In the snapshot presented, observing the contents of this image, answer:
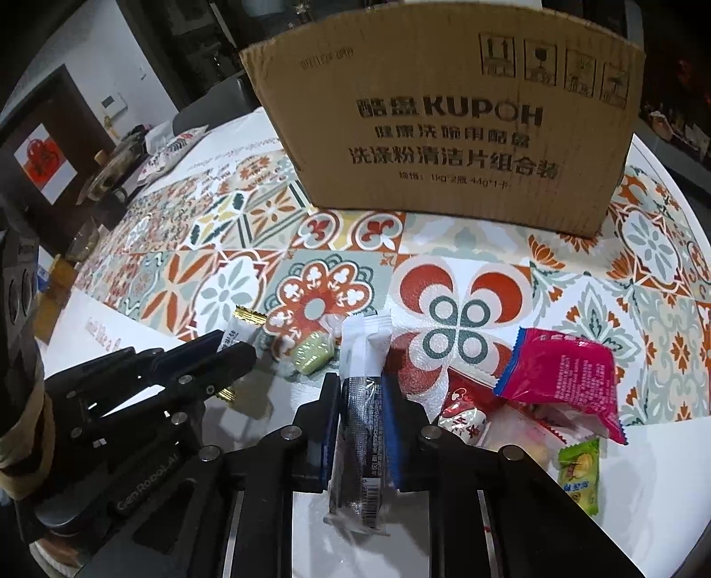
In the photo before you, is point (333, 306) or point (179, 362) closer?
point (179, 362)

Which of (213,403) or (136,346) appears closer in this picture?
(213,403)

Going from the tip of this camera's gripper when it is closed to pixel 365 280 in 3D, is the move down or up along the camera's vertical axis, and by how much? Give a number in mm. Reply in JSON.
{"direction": "up", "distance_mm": 53}

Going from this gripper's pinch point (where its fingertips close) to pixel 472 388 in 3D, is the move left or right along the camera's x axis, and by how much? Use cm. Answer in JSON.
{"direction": "right", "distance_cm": 5.0}

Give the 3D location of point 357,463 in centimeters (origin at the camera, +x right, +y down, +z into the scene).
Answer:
(-0.1, 6.2, 9.5)

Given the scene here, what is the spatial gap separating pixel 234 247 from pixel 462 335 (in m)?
0.216

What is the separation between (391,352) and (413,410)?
6.4 cm

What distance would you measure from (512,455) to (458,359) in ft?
0.261

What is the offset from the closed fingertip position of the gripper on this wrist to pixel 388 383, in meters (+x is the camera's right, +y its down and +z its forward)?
(0.010, -0.006, -0.024)

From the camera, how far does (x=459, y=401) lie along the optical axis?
112 millimetres

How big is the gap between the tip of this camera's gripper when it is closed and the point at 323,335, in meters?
0.043

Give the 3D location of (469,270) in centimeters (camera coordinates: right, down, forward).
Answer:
(7.0, -2.3, 16.4)

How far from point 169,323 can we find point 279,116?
20.7 centimetres

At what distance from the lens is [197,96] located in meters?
1.251

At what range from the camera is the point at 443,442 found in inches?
2.82

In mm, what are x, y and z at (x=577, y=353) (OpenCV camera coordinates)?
(101, 22, 95)

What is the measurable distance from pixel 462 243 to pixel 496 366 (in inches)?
3.42

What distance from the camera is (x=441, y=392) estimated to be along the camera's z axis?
13.4 cm

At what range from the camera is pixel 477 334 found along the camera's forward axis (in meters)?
0.143

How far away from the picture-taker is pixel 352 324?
0.421 ft

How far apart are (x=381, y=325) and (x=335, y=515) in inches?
3.43

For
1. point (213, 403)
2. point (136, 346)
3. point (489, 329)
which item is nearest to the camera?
point (489, 329)

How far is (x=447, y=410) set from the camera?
0.367ft

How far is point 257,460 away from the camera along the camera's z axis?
0.062 meters

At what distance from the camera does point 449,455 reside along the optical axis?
66 millimetres

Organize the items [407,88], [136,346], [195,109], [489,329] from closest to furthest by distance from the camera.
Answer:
[407,88]
[489,329]
[136,346]
[195,109]

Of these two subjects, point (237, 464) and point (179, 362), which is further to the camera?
point (179, 362)
